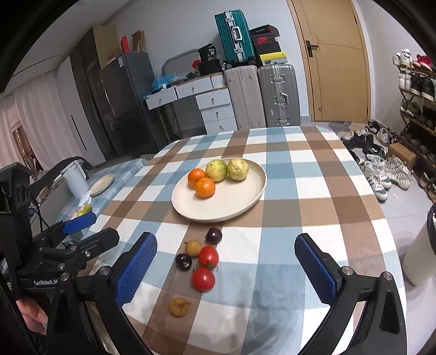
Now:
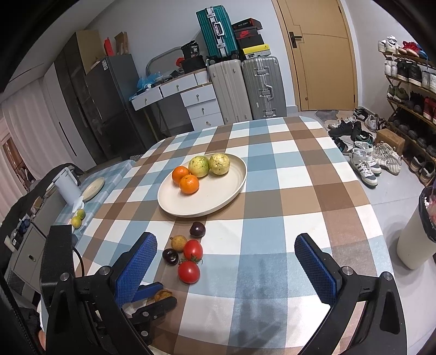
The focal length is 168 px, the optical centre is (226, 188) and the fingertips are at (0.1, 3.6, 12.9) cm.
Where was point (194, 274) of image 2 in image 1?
[209, 282]
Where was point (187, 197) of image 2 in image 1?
[202, 200]
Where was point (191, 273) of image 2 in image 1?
[205, 281]
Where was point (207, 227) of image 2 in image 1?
[224, 233]
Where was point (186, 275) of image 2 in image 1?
[200, 283]
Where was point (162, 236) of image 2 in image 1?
[174, 239]
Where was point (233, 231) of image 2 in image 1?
[251, 239]
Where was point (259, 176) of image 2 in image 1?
[277, 184]
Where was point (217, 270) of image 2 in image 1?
[232, 278]
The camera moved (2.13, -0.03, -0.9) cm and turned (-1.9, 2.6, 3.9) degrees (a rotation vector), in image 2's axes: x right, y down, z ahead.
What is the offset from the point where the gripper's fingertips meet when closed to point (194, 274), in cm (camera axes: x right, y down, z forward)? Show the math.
Same point in image 1: (209, 282)
Lens distortion: too large to triangulate
Depth ≈ 20.5 cm
Right of the camera ≈ -4.3 cm
Down from the camera ≈ 11.7 cm
Offset = (right, down, depth) - fingertips = (-4.3, 11.7, 20.5) - (0.1, 3.6, 12.9) = (-4.4, 8.1, 7.6) cm
Between the fingers? no
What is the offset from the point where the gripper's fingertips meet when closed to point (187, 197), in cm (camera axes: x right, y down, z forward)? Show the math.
Same point in image 1: (202, 200)
Lens distortion: small
With the camera's turn undone = (202, 200) rotated by (1.9, -2.6, -3.9) degrees = (195, 196)
Shift in x = 195 - 187 = 8 px, too small to triangulate
Depth ≈ 36.5 cm
Right of the camera ≈ -8.6 cm
Down from the camera ≈ 1.8 cm
Offset = (right, down, depth) - fingertips = (-8.6, 1.8, 36.5) - (0.1, 3.6, 12.9) = (-8.7, -1.8, 23.6) cm
Between the fingers? no
